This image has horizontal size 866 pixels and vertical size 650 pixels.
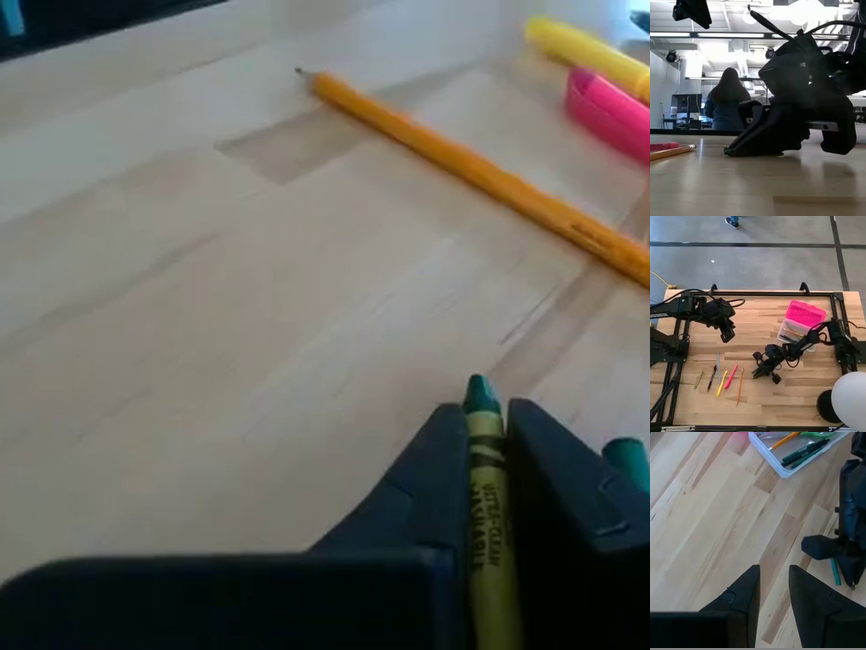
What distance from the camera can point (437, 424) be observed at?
9.3cm

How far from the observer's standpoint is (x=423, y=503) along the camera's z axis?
0.220ft

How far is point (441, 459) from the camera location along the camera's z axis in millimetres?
79

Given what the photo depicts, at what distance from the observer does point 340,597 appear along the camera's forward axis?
3.6cm

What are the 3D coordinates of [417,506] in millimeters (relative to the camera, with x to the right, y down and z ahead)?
(11, 21, 66)

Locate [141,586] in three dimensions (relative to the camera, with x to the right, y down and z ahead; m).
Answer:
(-0.011, 0.016, 0.039)

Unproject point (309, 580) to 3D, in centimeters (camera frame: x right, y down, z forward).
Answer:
(-0.1, 1.6, 3.7)

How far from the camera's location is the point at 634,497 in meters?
0.06

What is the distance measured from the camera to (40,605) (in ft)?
0.13

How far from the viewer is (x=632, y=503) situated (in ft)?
0.20

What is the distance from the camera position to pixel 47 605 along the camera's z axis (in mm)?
40

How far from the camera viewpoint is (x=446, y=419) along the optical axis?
0.09 meters
